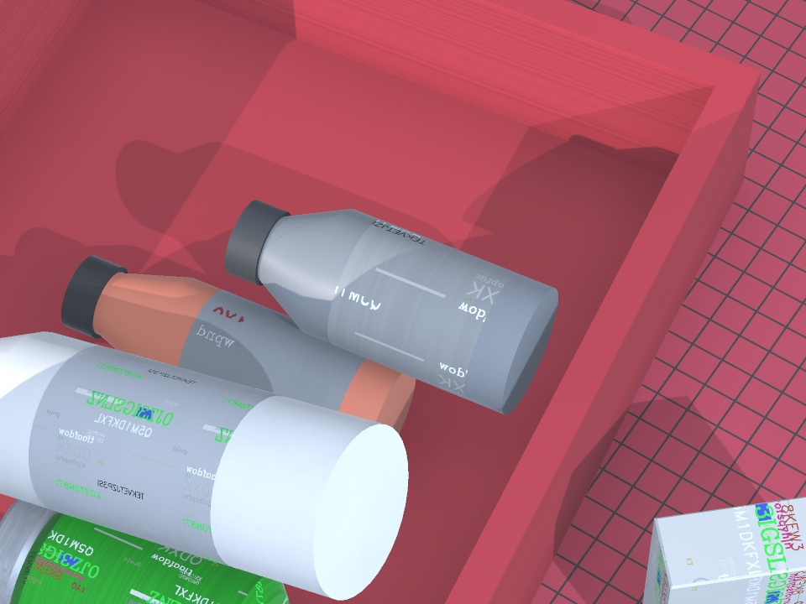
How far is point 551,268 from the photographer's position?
1052mm

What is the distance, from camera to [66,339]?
0.915 meters

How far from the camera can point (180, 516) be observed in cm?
86.3

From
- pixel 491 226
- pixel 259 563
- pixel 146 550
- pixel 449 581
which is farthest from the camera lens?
pixel 491 226

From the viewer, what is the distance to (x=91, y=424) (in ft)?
2.882

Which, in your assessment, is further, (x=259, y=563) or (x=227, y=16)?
(x=227, y=16)

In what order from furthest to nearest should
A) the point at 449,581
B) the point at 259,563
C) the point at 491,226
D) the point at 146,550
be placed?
the point at 491,226, the point at 449,581, the point at 146,550, the point at 259,563

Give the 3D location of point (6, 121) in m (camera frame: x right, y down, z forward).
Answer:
(-0.165, -0.075, 1.087)

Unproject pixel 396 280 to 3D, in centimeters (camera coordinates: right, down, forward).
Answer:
(-0.2, -0.8, 95.2)

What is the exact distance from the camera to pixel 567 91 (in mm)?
1058

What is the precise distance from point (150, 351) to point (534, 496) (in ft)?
0.560

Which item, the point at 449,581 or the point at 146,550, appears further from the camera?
the point at 449,581

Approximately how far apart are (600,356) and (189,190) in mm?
216

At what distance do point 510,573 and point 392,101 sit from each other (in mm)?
261

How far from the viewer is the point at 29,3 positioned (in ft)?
3.498

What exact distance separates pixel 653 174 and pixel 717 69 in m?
0.075

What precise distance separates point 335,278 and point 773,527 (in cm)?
18.5

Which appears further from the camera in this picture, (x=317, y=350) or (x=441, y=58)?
(x=441, y=58)

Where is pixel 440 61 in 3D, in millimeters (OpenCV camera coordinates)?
(15, -100, 1082)

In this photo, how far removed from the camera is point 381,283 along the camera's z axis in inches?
37.53

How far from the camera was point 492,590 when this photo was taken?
896 mm

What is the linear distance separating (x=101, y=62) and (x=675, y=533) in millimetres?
359

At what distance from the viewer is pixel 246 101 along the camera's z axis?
109.9cm
